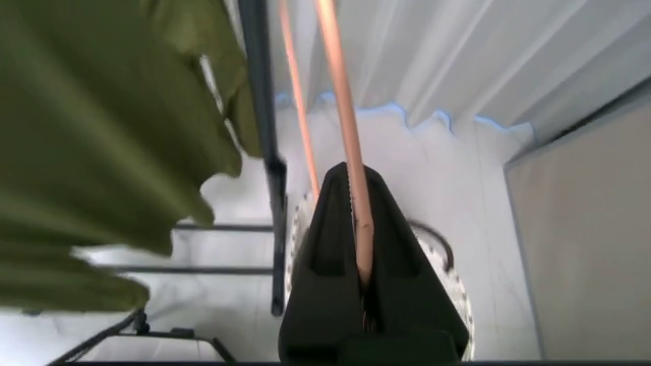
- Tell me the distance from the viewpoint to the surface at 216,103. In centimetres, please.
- 53 centimetres
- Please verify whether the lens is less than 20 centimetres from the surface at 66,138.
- No
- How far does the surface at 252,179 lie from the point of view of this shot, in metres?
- 1.18 metres
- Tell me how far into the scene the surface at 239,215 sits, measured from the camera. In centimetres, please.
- 113 centimetres
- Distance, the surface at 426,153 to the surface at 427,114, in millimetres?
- 159 millimetres
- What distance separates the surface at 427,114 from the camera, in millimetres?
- 1339 millimetres
